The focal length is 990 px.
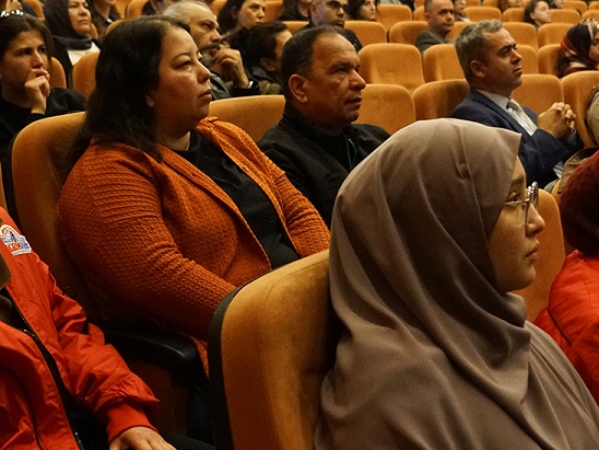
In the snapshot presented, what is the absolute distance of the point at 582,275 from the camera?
1.44 m

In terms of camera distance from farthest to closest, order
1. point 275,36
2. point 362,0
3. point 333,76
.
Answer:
point 362,0 > point 275,36 > point 333,76

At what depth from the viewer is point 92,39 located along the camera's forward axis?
3940 mm

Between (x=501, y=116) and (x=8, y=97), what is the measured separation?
1.36 m

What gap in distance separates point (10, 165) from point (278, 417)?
47.3 inches

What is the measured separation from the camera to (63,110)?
2473 mm

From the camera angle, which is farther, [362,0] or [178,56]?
[362,0]

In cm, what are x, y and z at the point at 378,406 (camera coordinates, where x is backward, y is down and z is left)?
(-104, 19, -8)

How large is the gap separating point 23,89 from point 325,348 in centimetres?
144

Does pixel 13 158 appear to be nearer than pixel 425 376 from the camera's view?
No

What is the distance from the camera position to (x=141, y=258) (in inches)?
66.2

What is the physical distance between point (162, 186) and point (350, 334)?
79cm

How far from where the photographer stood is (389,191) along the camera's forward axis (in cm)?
110

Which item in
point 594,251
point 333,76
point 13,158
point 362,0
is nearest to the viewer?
point 594,251

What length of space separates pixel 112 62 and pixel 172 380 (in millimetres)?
643

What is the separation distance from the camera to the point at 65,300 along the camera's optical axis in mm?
1612

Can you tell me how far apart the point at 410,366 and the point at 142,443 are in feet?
1.66

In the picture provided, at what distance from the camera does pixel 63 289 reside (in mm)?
1827

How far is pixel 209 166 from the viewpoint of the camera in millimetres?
1956

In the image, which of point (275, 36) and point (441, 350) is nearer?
point (441, 350)

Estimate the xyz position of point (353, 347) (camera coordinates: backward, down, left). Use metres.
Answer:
(-1.07, 0.13, -0.06)

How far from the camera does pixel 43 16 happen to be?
408cm

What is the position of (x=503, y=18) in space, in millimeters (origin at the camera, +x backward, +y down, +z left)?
(-7614, -1606, -1583)
